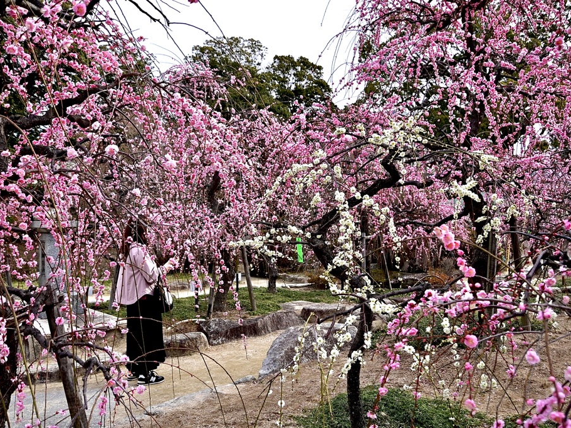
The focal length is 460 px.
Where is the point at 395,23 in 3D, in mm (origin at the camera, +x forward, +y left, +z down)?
(5252, -1247, -2170)

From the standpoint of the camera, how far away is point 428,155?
10.9 feet

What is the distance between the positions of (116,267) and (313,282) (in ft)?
32.2

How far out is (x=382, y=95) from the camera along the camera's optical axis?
16.3 feet

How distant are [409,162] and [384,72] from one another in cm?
137

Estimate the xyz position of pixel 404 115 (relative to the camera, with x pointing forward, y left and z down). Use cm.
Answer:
(565, -145, -120)

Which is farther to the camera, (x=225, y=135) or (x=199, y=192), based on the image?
(x=199, y=192)

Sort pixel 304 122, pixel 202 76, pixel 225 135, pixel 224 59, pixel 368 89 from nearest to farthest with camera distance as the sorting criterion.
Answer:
1. pixel 202 76
2. pixel 225 135
3. pixel 304 122
4. pixel 368 89
5. pixel 224 59

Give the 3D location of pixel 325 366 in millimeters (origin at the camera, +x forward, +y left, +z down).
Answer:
(4932, -429, 1636)

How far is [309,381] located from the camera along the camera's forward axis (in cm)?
429

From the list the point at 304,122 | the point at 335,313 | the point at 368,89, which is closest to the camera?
the point at 335,313

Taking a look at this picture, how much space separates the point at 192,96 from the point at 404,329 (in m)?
1.35

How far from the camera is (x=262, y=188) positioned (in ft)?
20.8

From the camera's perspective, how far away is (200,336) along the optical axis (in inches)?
252

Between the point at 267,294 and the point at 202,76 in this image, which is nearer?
the point at 202,76

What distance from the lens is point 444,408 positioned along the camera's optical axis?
10.8ft

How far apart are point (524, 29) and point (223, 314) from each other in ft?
20.2

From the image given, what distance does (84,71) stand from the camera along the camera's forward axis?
302cm

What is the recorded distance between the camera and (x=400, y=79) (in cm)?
522

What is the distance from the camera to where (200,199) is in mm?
7433

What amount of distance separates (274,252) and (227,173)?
1051 millimetres

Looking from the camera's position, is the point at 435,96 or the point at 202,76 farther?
the point at 435,96

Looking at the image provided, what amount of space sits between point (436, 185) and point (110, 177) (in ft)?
15.1
